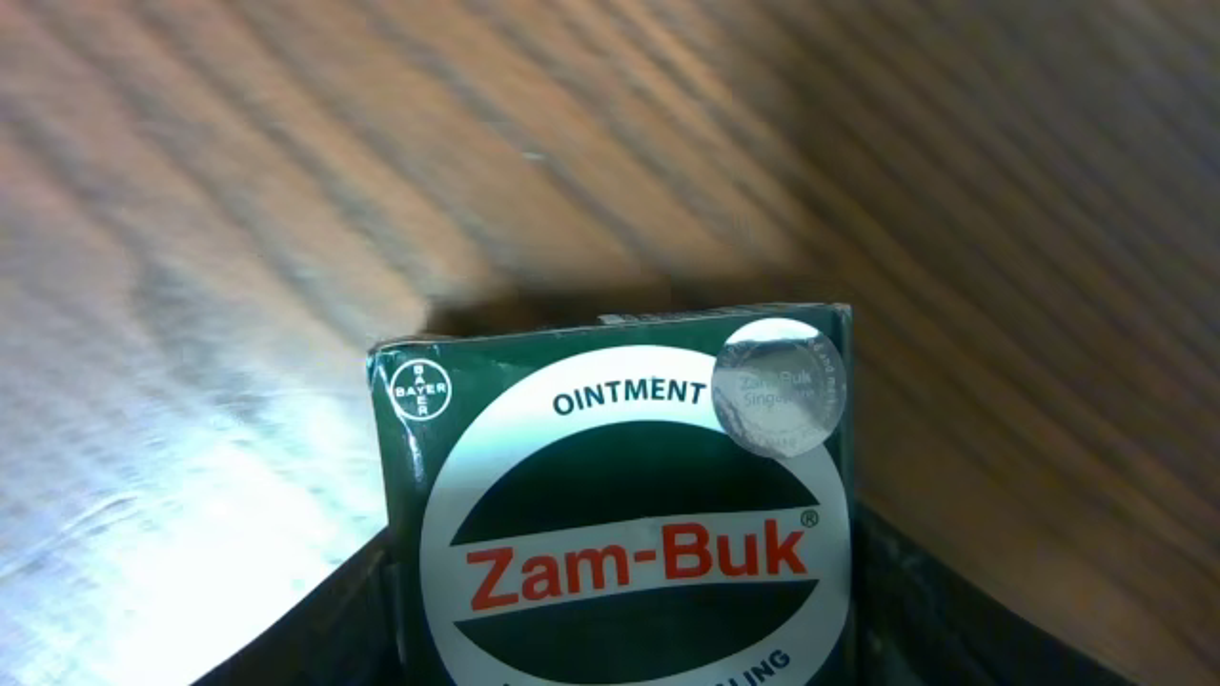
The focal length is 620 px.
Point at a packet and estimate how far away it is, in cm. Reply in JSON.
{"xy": [616, 454], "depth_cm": 7.3}
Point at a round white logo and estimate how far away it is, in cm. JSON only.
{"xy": [422, 389], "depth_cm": 7.3}
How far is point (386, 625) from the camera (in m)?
0.070
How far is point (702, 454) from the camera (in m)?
0.074
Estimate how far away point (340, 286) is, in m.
0.098
